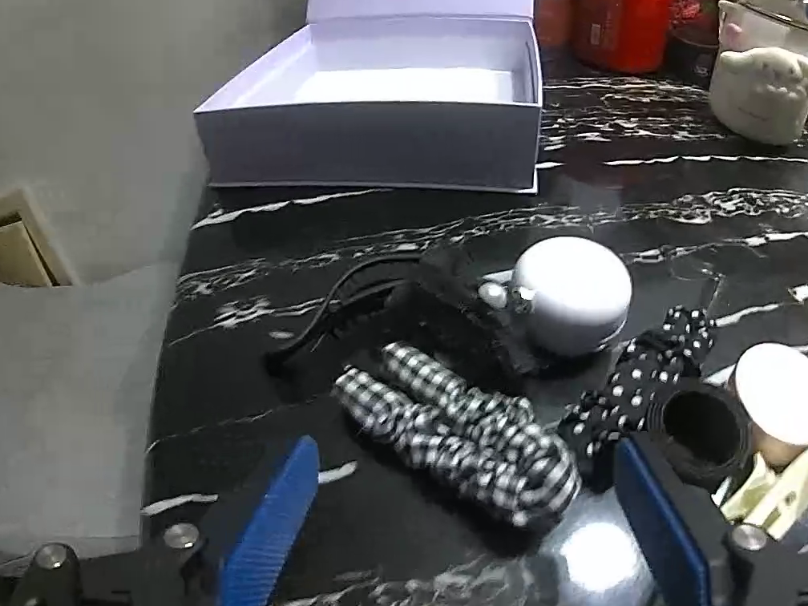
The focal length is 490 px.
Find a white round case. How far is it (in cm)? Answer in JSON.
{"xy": [572, 297], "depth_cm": 18.6}
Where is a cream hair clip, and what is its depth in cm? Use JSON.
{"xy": [773, 494], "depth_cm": 13.0}
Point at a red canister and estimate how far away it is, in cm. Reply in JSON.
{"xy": [624, 1], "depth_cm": 40.9}
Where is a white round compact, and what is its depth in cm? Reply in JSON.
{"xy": [785, 401], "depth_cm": 16.2}
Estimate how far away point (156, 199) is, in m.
0.650
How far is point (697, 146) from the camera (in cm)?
35.6
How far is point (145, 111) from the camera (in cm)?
55.4
